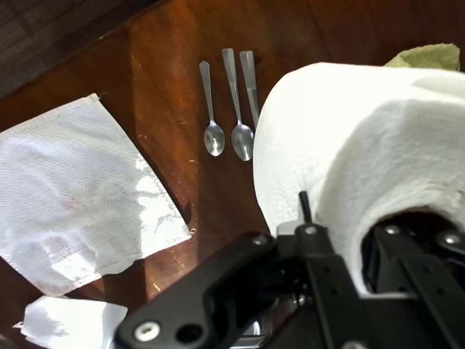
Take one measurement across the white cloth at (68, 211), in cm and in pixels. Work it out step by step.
Physical span ≈ 27.9 cm
Opposite edges: (24, 122), (101, 277)
Apparent span = √((101 − 24)² + (277 − 122)²) = 173 px
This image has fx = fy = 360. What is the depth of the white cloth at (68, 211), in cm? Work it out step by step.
Depth = focal length × physical span / apparent span = 360 × 27.9 / 173 = 58.1 cm
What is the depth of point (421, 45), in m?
0.507
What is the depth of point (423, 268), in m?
0.098
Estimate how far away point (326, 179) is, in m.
0.136
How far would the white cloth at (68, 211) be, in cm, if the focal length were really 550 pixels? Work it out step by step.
Depth = focal length × physical span / apparent span = 550 × 27.9 / 173 = 88.7 cm
